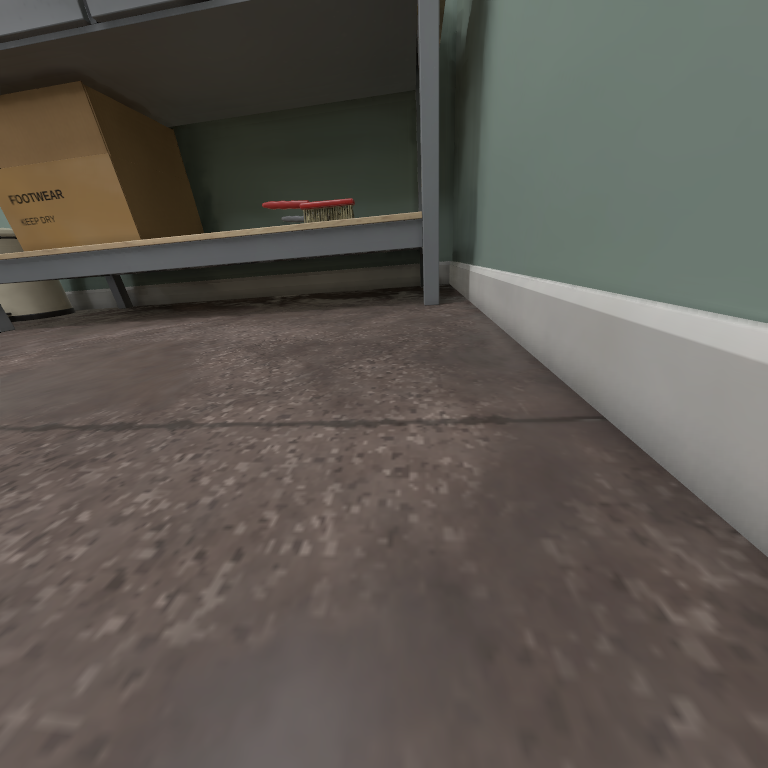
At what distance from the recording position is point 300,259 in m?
1.325

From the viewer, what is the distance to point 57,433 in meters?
0.308

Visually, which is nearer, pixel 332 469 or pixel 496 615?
pixel 496 615

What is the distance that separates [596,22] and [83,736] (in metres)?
0.585

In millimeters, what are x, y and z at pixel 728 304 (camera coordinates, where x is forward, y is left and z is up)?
(165, -198, 46)

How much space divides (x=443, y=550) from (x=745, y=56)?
1.014ft

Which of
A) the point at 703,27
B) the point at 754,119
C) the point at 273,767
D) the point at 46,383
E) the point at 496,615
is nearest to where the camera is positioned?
the point at 273,767

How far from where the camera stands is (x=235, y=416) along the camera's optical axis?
313mm

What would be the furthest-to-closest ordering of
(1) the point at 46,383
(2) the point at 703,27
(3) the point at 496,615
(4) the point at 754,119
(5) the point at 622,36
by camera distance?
(1) the point at 46,383 > (5) the point at 622,36 > (2) the point at 703,27 > (4) the point at 754,119 > (3) the point at 496,615

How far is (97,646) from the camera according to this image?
126 millimetres

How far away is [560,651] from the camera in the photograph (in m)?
0.113

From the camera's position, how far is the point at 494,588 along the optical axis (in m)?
0.135

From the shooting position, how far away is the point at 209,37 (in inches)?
28.74

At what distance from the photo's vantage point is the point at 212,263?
0.879m

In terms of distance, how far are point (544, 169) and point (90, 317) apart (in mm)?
1725

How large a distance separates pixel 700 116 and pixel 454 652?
326 mm

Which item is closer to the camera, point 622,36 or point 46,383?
point 622,36

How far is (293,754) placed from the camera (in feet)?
0.310

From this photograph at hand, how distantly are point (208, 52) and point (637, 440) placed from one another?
4.215ft

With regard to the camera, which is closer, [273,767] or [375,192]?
[273,767]

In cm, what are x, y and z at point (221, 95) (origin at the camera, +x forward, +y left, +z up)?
(97.8, 55.3, 98.1)

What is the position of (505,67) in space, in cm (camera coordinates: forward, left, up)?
(53.0, -22.4, 58.3)

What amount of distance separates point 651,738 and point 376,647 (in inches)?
3.64
